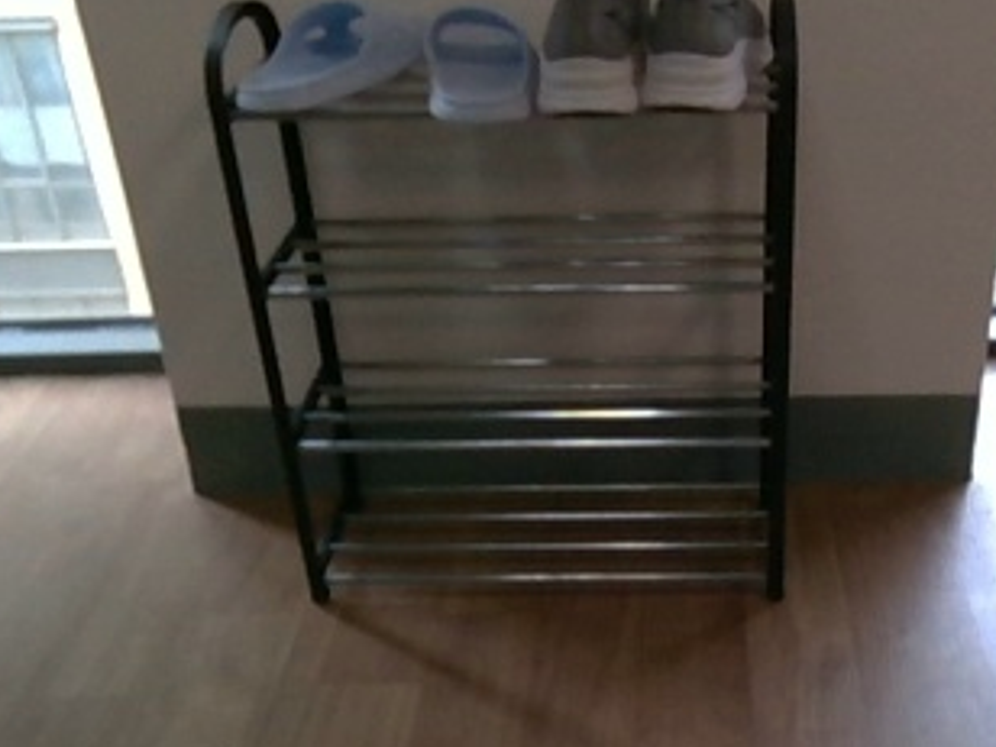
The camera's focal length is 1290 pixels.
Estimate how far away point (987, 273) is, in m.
1.40
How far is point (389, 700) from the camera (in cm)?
120.7
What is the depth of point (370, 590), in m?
1.35
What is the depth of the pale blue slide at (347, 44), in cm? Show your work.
Physical size ≈ 18.0 cm
Edges: (237, 86), (416, 19)
Size in the image = √((416 - 237)² + (86 - 19)²) = 191 px
Depth = focal length × physical size / size in the image = 1290 × 18.0 / 191 = 121.6 cm
